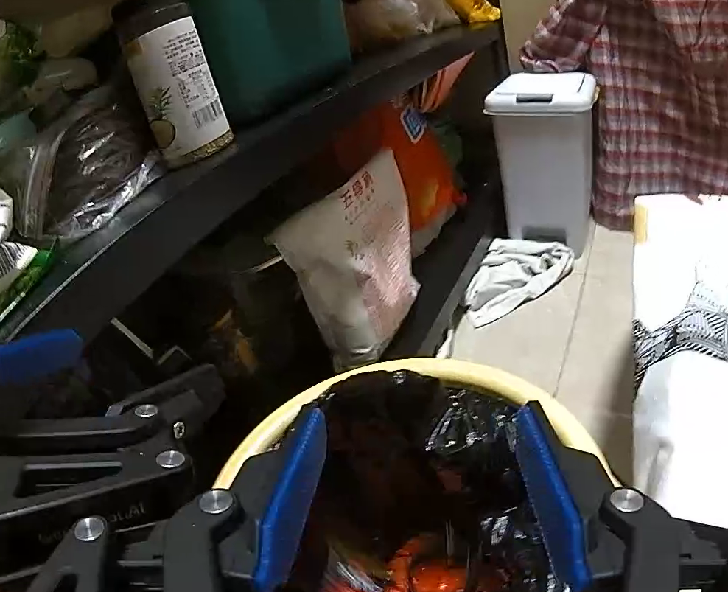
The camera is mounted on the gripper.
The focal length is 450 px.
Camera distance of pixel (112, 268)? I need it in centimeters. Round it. 26
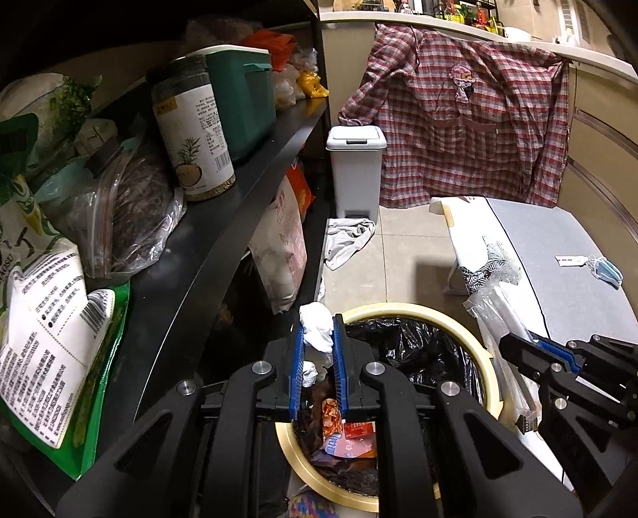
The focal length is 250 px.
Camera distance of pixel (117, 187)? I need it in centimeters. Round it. 13
